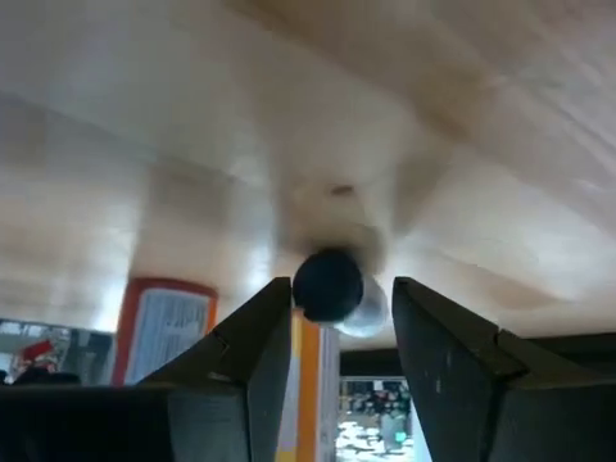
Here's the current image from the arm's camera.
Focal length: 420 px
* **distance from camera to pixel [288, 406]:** 0.167 m
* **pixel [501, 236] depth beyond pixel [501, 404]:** 0.035 m
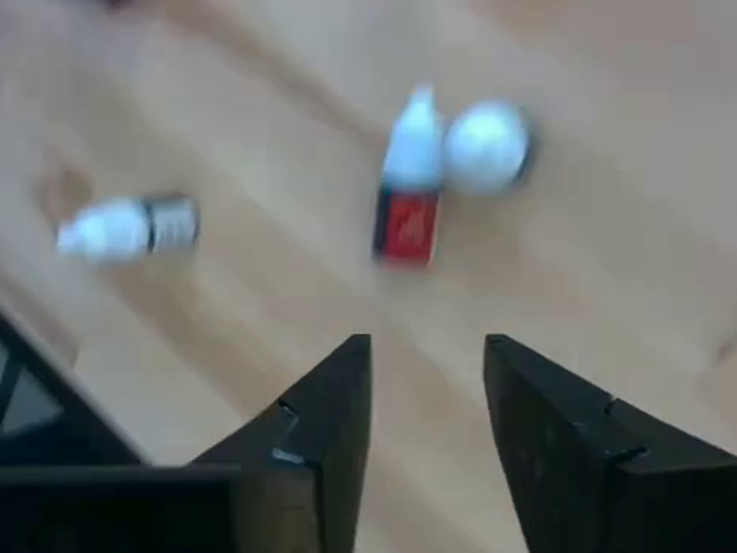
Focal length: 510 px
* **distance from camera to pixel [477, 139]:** 0.119 m
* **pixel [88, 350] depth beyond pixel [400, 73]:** 0.090 m
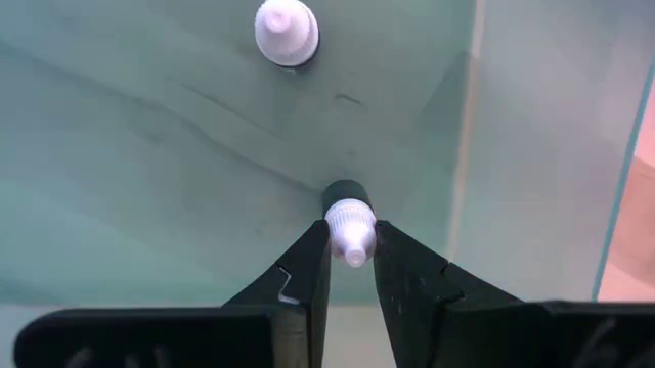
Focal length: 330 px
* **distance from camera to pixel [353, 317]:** 0.157 m
